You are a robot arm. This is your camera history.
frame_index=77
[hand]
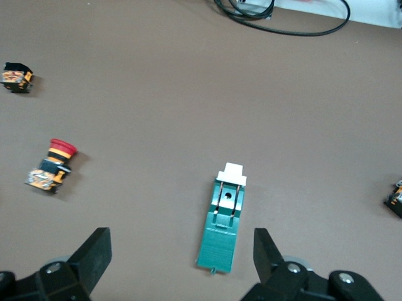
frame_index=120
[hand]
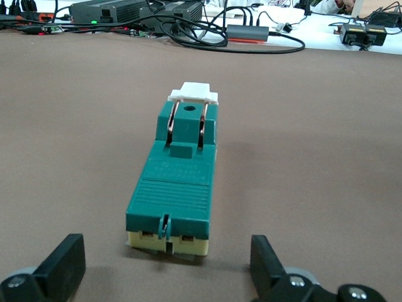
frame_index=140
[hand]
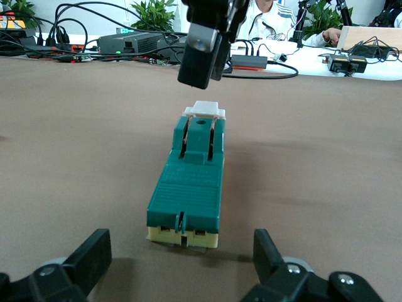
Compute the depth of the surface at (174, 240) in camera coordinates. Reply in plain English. Looks like 6.1 inches.
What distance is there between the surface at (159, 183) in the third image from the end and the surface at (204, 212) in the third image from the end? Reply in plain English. I'd say 3.1 inches.
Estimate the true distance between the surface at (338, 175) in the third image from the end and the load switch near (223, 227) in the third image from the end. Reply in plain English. ~8.0 inches
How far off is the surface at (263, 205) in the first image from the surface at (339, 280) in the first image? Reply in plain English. My estimate is 10.4 inches.
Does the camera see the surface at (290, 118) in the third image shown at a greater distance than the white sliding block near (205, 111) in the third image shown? Yes
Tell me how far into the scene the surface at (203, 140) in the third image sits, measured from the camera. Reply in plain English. Close to 7.7 inches.
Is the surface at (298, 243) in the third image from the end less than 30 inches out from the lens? Yes
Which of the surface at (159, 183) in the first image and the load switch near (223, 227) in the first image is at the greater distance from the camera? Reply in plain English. The surface at (159, 183) in the first image is further.
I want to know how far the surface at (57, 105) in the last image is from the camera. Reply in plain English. It's about 14.4 inches away.
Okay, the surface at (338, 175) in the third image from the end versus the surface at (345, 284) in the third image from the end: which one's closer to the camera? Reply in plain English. The surface at (345, 284) in the third image from the end, I think.
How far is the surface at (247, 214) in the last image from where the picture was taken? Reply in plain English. Its depth is about 7.2 inches.
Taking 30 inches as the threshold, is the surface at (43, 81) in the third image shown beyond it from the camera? No
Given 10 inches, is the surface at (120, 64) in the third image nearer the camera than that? No
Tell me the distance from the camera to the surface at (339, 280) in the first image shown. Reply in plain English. Around 3.8 inches.
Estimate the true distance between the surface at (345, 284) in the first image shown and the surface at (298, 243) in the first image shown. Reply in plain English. I get 10.5 inches.
